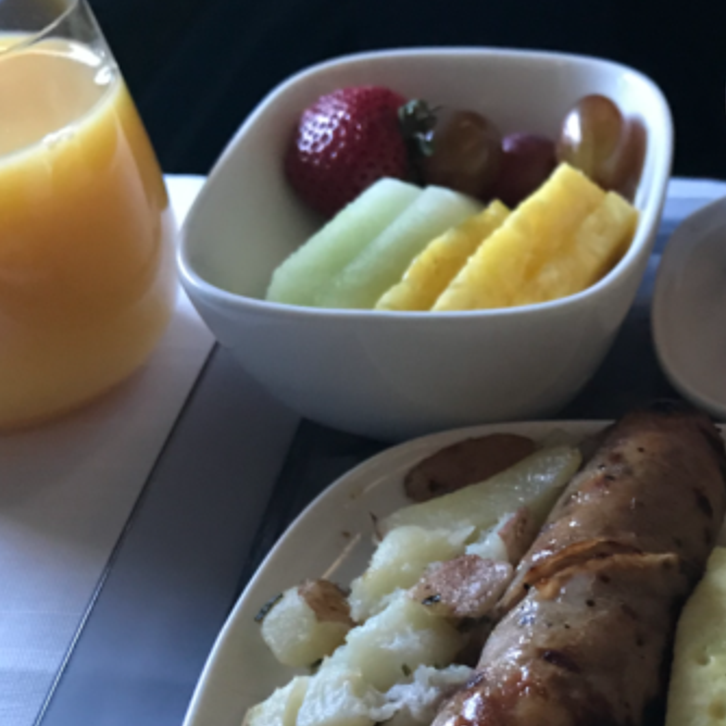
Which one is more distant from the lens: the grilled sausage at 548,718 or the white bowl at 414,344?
Between the white bowl at 414,344 and the grilled sausage at 548,718, the one that lies farther from the camera is the white bowl.

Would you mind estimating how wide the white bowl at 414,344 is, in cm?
To grasp the white bowl at 414,344, the gripper must open about 9.1cm.

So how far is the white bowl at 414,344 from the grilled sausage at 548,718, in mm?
Taking depth into account, the white bowl at 414,344 and the grilled sausage at 548,718 are 83mm apart.

